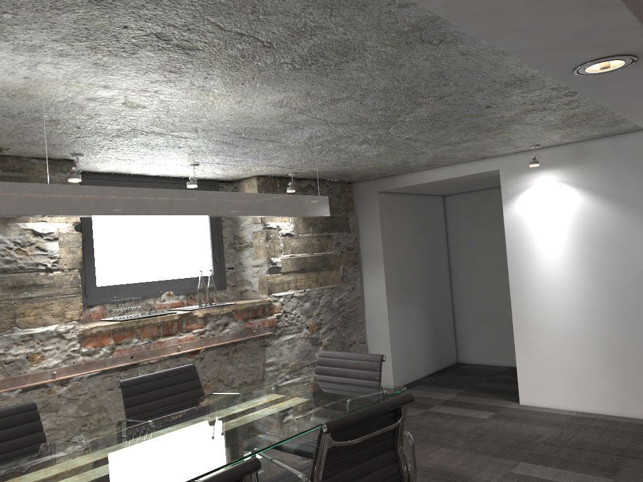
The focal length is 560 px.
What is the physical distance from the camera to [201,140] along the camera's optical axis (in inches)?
130

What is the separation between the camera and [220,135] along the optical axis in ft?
10.6

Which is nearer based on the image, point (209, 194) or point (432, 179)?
point (209, 194)

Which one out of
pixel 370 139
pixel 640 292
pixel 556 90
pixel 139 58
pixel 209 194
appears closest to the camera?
pixel 139 58

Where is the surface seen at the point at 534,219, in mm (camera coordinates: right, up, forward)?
(1778, 175, 4645)

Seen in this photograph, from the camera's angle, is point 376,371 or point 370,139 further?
point 370,139

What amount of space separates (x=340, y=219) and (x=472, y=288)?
1956 mm

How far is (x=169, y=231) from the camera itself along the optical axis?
4.57 m

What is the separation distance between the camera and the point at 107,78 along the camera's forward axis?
2128 millimetres

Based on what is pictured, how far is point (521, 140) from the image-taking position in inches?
164

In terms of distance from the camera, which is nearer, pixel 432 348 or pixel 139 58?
pixel 139 58

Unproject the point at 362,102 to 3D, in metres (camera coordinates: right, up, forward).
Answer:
(0.20, 0.69, 2.76)

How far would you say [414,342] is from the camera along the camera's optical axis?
5982 mm

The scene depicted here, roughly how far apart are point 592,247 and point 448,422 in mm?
1787

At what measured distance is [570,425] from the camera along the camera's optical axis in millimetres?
4143

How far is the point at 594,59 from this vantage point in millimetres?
1929

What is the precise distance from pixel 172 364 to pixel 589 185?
11.3ft

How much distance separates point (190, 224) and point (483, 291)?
3494mm

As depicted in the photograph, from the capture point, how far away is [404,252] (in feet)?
19.5

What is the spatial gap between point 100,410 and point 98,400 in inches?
2.7

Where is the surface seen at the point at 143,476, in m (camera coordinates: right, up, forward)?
(-0.60, -0.80, 1.89)

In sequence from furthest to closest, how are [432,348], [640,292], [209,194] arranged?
[432,348], [640,292], [209,194]

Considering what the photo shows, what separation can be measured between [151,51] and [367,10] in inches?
29.5
